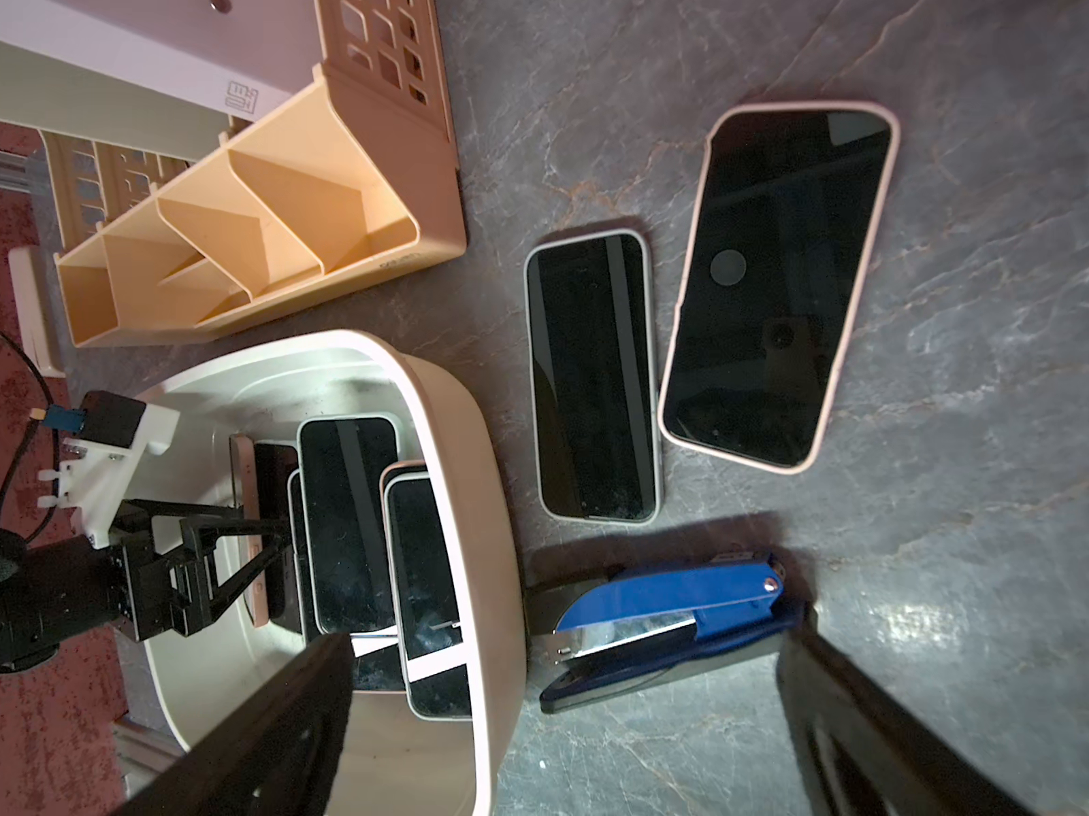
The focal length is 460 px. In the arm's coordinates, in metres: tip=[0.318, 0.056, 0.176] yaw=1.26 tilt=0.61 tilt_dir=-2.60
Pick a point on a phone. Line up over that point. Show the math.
Phone: pixel (796, 160)
Spot straight below the gripper: (710, 478)
Offset right in the image ≈ 0.036 m
Offset up in the image ≈ 0.144 m
Image right, in the arm's axes = (cos(yaw), sin(yaw)) = (cos(1.26), sin(1.26)) = (0.306, 0.952)
Image up, in the arm's axes = (-sin(yaw), cos(yaw)) = (-0.952, 0.306)
Move = offset right * image right + offset up * image up = 0.036 * (0.306, 0.952) + 0.144 * (-0.952, 0.306) = (-0.126, 0.078) m
Target = tip + move = (0.318, 0.056) + (-0.126, 0.078) = (0.192, 0.134) m
Length of the move = sqrt((-0.126)^2 + 0.078^2) = 0.148 m
Lined up before the move (within 0.02 m)? 0.148 >= 0.02, so no
